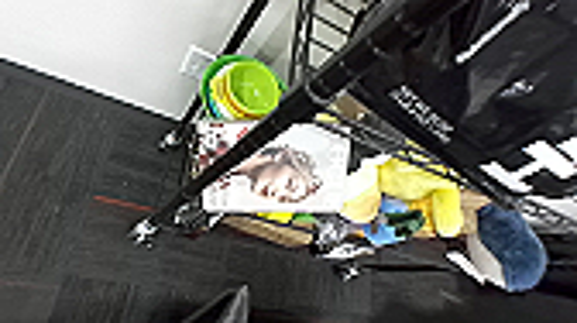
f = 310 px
Q1. Between the yellow plush located at (413, 183) and the dark grey carpet floor located at (70, 173), how far is it? Round it. Reply in plain English.
A1. Close to 104 centimetres.

Q2. From this vantage point, how far off is the magazine located at (276, 173)? Round it. Reply in plain English.
A2. 58 centimetres from the camera.

Q3. Which is the more distant of the dark grey carpet floor located at (70, 173) and the yellow plush located at (413, 183)? Reply in plain English.
A3. The dark grey carpet floor is deeper.

Q4. What's the depth of pixel (132, 101) in this frame? Round it. Reply in plain English.
A4. It's 117 centimetres away.

Q5. Find the depth of pixel (211, 259). Round it. Reply in plain English.
A5. Estimated at 116 centimetres.

Q6. How far is pixel (15, 142) located from the magazine located at (276, 173)? Round it. Reply in plain English.
A6. roughly 91 centimetres

Q7. Determine the distance from pixel (135, 280) to pixel (94, 238). Round it. Reply in plain English.
A7. Looks like 19 centimetres.

